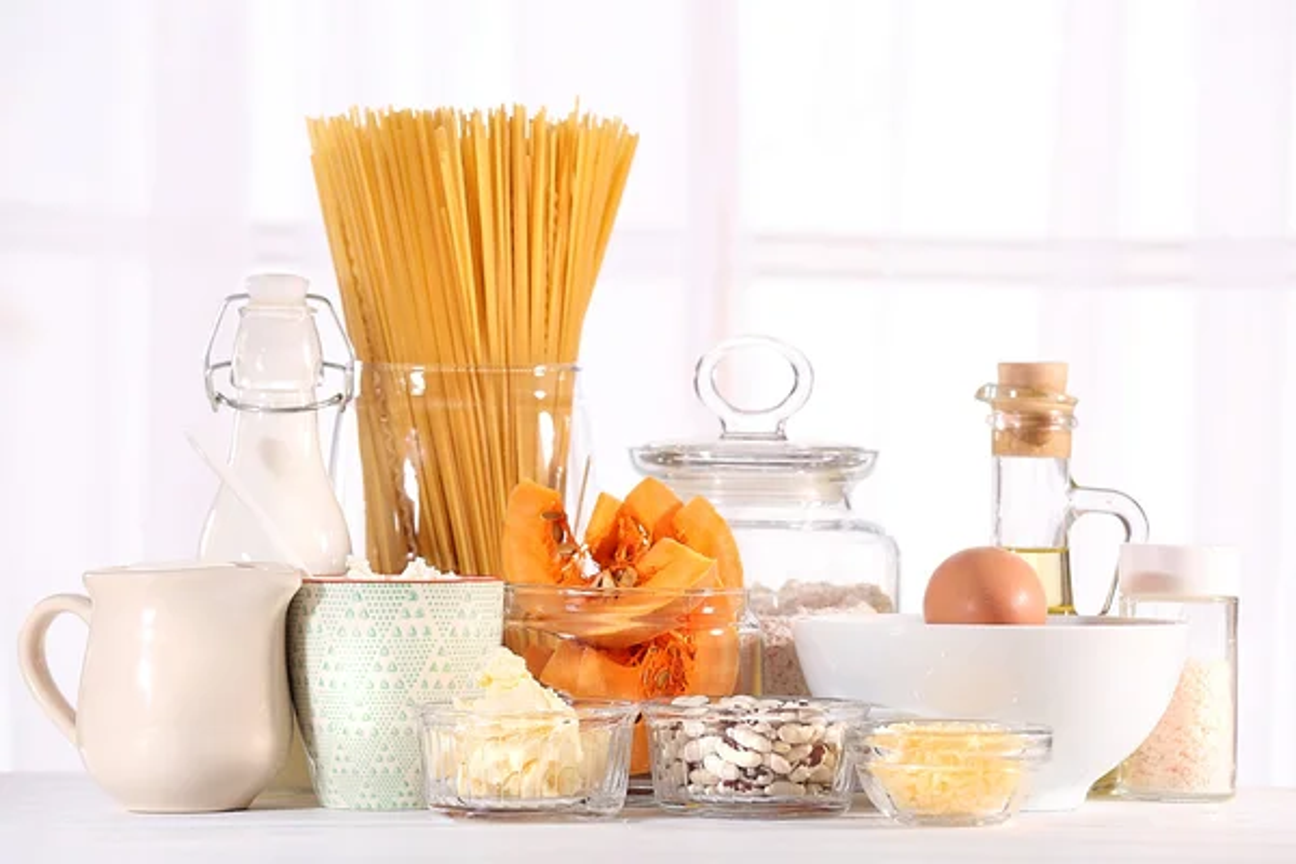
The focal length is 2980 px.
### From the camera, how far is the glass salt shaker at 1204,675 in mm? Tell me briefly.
Close to 1180 millimetres.

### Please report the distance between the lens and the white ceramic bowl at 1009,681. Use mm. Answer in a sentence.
The depth is 1111 millimetres.

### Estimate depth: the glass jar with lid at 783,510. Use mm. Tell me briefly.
About 1230 millimetres.

